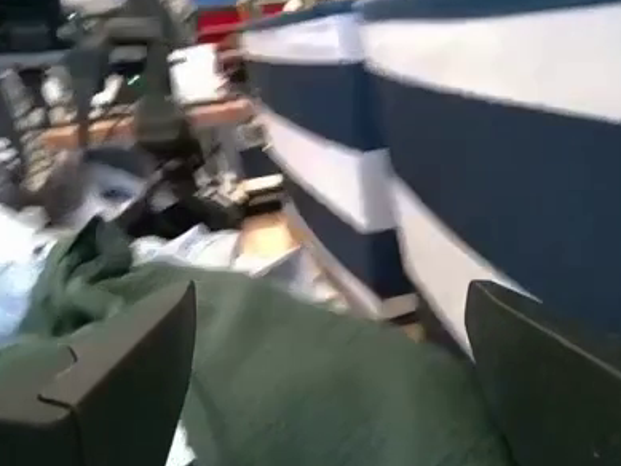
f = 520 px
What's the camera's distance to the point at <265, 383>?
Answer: around 25 cm
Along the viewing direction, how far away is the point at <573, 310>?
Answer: around 16 cm
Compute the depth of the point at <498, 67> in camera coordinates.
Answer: around 16 cm
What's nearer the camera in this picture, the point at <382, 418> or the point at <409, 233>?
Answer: the point at <382, 418>
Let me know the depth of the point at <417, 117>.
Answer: around 24 cm
